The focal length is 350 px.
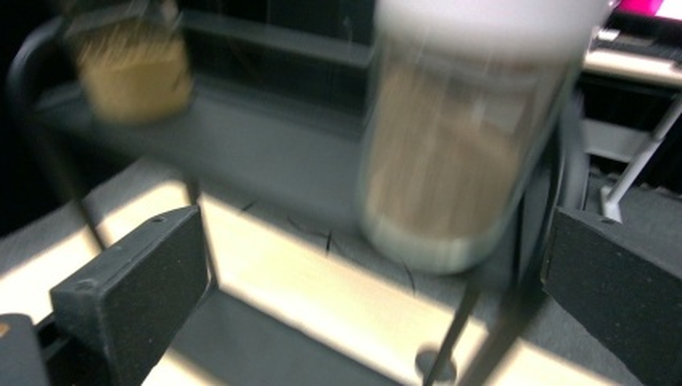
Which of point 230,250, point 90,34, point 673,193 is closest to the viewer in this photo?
point 90,34

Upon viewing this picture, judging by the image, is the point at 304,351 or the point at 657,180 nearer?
the point at 304,351

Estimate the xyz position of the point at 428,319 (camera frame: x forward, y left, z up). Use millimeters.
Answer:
(484, -122, -176)

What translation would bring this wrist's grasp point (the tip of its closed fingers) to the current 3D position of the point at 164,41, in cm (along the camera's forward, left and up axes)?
(10.5, 11.9, 10.2)

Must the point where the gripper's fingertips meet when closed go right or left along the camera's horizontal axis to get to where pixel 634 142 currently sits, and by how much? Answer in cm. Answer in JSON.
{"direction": "right", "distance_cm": 138.3}

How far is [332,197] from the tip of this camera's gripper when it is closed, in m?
0.07

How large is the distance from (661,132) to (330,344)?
6.096 feet

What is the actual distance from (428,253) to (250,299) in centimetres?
38.5

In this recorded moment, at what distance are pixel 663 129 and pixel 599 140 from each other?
234 millimetres

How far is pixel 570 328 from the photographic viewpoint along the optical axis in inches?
48.90

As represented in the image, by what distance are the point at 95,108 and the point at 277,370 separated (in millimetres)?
320

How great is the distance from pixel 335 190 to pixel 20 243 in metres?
1.54

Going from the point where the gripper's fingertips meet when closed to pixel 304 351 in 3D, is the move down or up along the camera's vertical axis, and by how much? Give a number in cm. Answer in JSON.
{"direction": "down", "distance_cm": 18.4}

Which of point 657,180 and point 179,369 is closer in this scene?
point 179,369

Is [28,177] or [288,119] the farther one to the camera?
[28,177]

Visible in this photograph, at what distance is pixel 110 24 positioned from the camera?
7.88 inches

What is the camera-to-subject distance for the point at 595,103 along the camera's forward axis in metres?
1.67

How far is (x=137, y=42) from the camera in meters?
0.21

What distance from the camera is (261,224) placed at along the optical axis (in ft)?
1.99

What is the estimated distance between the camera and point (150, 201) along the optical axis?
60.9 centimetres

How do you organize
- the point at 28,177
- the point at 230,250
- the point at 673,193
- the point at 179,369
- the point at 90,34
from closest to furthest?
1. the point at 90,34
2. the point at 179,369
3. the point at 230,250
4. the point at 28,177
5. the point at 673,193

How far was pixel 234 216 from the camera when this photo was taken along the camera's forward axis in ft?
2.02

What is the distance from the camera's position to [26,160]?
1.13 m

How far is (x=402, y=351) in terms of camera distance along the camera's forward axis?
0.44 meters

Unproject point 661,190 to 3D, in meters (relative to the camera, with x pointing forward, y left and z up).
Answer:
(1.821, -1.685, 0.011)

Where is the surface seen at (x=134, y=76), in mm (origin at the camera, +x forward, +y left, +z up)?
(213, 126, 71)

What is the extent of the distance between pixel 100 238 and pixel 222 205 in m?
0.33
